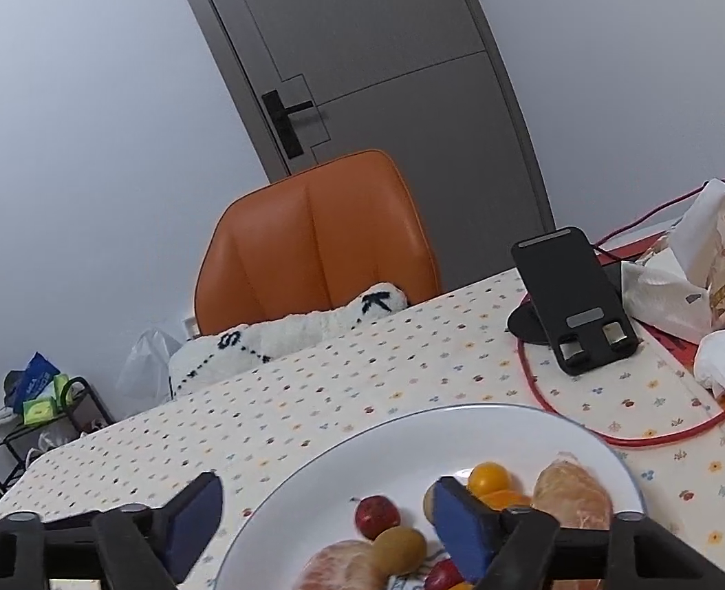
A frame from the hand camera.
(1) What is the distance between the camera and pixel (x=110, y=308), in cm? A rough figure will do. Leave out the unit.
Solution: 176
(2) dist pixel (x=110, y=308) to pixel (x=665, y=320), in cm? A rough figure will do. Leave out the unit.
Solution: 184
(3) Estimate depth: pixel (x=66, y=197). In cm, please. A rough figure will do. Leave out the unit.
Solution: 163
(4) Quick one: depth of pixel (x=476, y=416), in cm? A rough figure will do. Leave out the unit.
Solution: 28
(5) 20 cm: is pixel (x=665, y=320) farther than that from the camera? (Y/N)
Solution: Y.
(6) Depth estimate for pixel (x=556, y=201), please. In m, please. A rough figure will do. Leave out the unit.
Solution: 1.66
